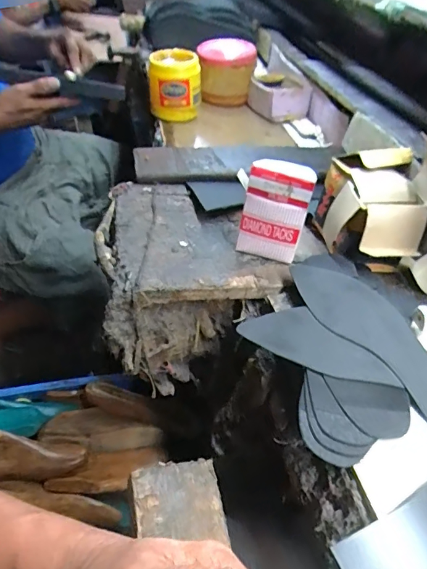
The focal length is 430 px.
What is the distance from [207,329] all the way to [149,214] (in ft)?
0.580

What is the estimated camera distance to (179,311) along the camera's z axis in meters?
0.523

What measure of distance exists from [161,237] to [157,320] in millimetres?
107

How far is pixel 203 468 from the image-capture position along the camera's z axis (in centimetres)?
45.9

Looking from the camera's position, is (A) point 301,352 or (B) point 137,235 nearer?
(A) point 301,352

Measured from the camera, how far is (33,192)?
928mm

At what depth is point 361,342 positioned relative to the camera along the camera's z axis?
1.383 ft

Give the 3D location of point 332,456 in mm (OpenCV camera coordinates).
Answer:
(97, 140, 350)

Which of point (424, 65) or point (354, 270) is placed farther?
point (424, 65)

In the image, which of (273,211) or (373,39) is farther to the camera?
(373,39)

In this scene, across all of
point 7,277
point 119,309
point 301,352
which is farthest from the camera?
point 7,277

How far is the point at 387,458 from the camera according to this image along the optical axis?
13.80 inches

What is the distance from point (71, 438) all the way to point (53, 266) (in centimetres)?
34.1

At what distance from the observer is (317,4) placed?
50.57 inches

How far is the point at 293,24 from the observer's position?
1.273m

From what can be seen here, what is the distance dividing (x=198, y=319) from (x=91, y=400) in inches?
15.91

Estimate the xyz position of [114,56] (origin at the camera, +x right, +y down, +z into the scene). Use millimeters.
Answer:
(-257, -591, 1116)

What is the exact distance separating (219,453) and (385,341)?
0.253 meters

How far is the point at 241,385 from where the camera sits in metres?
0.511

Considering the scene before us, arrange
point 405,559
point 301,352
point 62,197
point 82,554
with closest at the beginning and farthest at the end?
point 82,554
point 405,559
point 301,352
point 62,197

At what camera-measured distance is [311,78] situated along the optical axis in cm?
84.2

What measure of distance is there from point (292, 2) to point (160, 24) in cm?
50.1

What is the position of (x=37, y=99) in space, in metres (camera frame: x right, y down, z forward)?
(-0.323, -0.340, 0.792)
